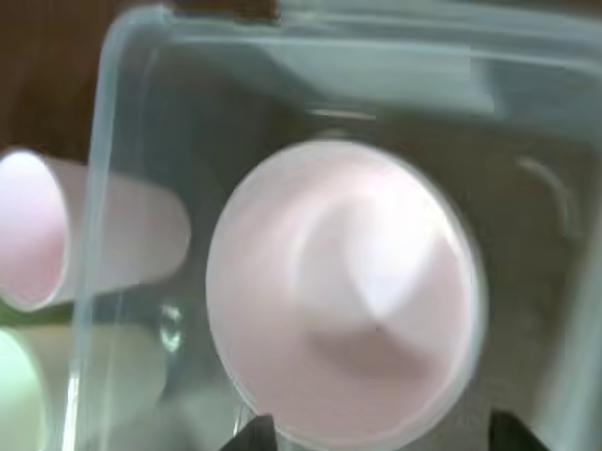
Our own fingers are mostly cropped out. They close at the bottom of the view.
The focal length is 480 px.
> From the wrist camera, does the cup at (31,228) show up left or right of the gripper?
Left
> Checking alignment with the container at (525,101): does the arm go left or right?
Right
> How far must you still advance to be level with the container at (525,101)?
Approximately 10.6 cm
> Depth of the cup at (31,228) from the viewer?
Approximately 24.7 cm
